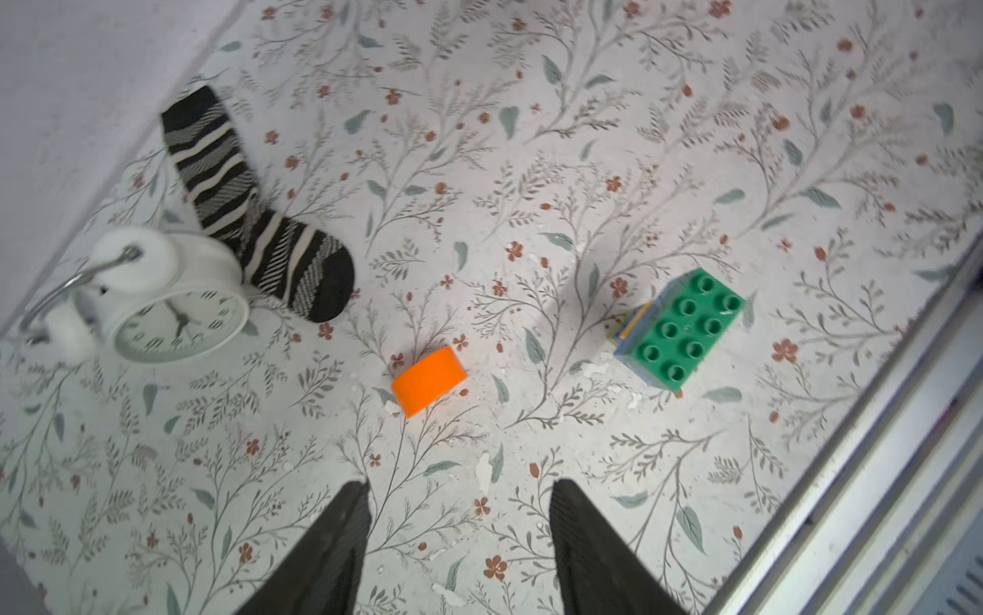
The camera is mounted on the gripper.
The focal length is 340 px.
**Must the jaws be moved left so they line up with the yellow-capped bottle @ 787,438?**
yellow-capped bottle not visible

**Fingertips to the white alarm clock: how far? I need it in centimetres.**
approx. 31.3 centimeters

